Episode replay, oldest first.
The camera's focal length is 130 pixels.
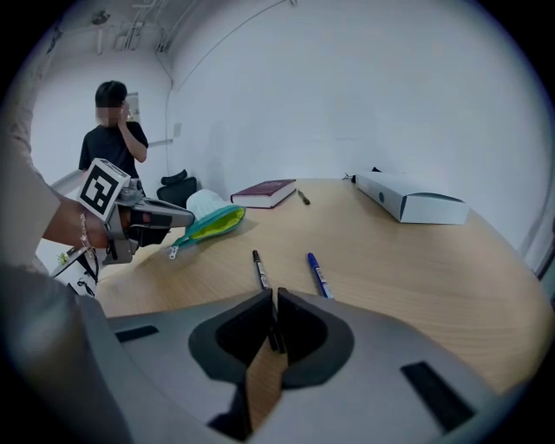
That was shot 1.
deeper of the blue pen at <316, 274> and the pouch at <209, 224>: pouch
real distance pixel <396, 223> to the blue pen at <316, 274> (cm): 22.6
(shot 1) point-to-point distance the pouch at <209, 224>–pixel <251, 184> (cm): 87.3
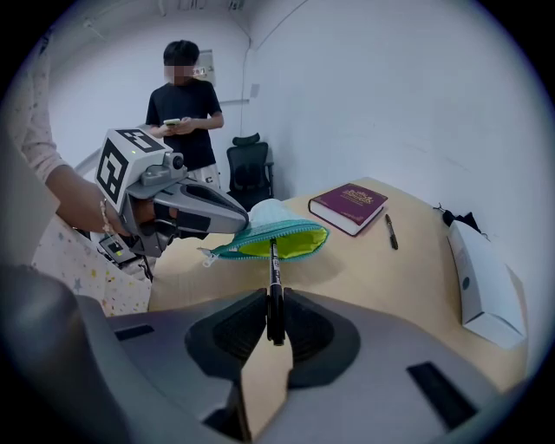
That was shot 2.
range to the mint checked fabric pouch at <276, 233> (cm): 14.5
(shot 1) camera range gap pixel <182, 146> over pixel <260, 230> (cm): 102.1
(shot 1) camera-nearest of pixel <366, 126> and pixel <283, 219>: pixel <283, 219>
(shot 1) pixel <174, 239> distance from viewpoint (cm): 28.1
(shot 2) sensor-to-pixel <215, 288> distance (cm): 21.6
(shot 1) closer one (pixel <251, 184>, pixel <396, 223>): pixel <396, 223>
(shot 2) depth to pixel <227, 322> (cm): 5.5
